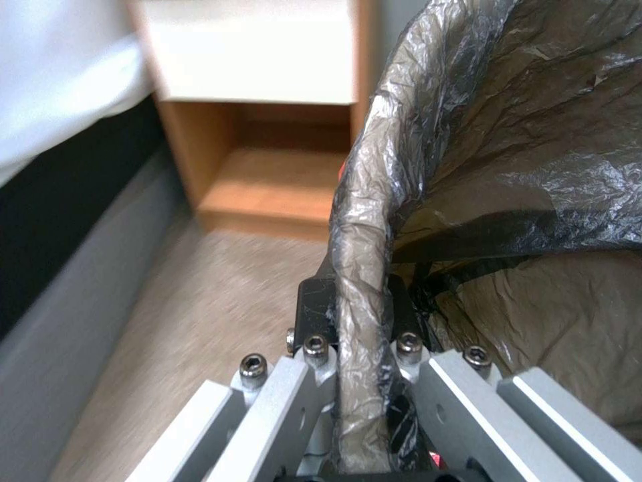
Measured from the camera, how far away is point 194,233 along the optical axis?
73.6cm

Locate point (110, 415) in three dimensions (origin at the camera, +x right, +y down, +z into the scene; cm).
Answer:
(-34.0, 21.0, 52.2)

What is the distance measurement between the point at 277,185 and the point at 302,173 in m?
0.063

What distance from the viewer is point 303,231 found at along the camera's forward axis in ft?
2.325

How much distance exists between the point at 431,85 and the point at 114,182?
1.826 feet

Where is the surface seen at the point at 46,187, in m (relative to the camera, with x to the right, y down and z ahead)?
(-0.370, -0.056, 0.436)

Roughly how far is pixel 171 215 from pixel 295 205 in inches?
10.08

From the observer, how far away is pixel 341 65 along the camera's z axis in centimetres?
47.6

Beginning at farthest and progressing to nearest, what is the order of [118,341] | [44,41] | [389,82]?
[118,341] > [44,41] > [389,82]

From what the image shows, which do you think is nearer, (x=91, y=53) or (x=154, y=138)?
(x=91, y=53)

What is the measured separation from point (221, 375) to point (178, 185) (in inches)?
12.26

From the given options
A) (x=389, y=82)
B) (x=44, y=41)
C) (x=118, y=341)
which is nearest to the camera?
(x=389, y=82)

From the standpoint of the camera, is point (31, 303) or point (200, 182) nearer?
point (31, 303)

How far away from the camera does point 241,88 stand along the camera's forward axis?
519mm

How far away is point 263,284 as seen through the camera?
662 millimetres

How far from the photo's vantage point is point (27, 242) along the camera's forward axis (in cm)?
41.8

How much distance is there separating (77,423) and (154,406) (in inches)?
4.54

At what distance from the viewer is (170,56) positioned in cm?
49.3

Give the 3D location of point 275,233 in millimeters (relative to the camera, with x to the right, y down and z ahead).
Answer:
(-97, -15, 727)

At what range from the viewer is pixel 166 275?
0.679m

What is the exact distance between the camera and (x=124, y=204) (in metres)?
0.553

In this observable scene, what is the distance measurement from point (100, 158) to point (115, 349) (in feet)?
0.830

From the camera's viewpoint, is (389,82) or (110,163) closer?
(389,82)
